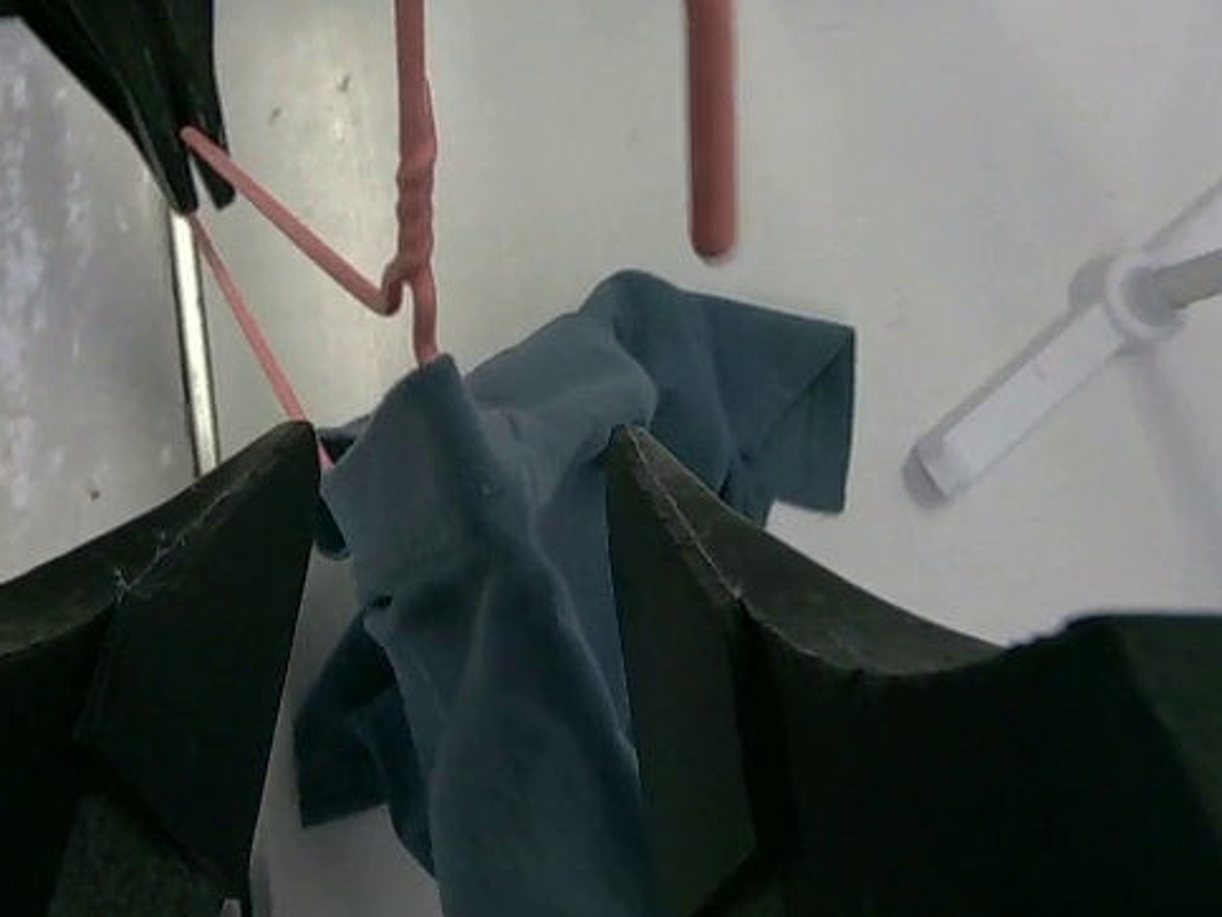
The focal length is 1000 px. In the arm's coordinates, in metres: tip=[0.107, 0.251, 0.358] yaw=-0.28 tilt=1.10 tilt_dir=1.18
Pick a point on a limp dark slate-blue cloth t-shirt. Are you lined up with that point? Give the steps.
Limp dark slate-blue cloth t-shirt: at (516, 594)
Going straight down, the gripper lands at: (336, 509)
Gap right in the image ≈ 0.016 m
Gap up in the image ≈ -0.023 m
Image right, in the arm's axes = (cos(yaw), sin(yaw)) = (cos(-0.28), sin(-0.28)) = (0.961, -0.276)
Image up, in the arm's axes = (-sin(yaw), cos(yaw)) = (0.276, 0.961)
Move = gap right × image right + gap up × image up = 0.016 × (0.961, -0.276) + (-0.023) × (0.276, 0.961) = (0.009, -0.027) m
Goal = tip + move = (0.107, 0.251) + (0.009, -0.027) = (0.116, 0.224) m
Distance to move = √(0.009² + (-0.027)²) = 0.028 m
Lined up (within 0.02 m)? 0.028 ≥ 0.02, so no
